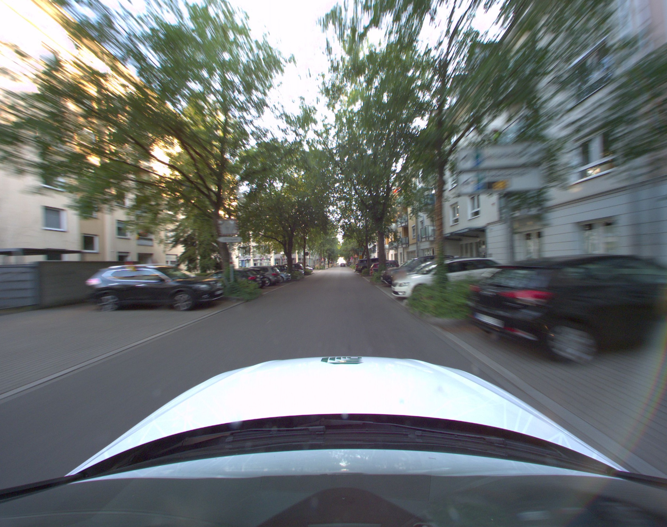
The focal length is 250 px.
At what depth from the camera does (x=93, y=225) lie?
19998 mm

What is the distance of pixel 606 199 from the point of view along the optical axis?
27.1 ft

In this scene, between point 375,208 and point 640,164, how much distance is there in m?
13.4

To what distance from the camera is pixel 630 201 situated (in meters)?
7.50

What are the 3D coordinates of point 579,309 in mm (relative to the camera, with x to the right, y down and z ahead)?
(3417, 658, 3531)

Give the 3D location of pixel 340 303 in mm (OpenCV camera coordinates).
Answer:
(87, 1560, 9520)

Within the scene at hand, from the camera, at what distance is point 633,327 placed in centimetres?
351

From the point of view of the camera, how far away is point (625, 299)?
11.6ft

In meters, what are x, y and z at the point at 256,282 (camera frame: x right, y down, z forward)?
(-4.23, 1.07, 12.94)

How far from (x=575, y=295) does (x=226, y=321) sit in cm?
766

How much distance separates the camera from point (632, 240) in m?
7.45

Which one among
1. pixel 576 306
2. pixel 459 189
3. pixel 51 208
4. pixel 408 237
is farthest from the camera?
pixel 408 237

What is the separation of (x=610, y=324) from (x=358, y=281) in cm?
1686

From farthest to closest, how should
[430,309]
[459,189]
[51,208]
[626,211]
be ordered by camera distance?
[51,208]
[626,211]
[430,309]
[459,189]

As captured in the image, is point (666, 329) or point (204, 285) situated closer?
point (666, 329)

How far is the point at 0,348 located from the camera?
508cm

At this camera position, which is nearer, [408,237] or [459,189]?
[459,189]

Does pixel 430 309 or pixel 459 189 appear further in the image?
pixel 430 309

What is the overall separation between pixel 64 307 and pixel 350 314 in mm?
11204

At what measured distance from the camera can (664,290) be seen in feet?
11.9

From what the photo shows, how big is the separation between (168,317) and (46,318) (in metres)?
3.71

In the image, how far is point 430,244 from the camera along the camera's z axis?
2493 cm

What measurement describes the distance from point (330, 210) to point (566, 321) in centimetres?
1894
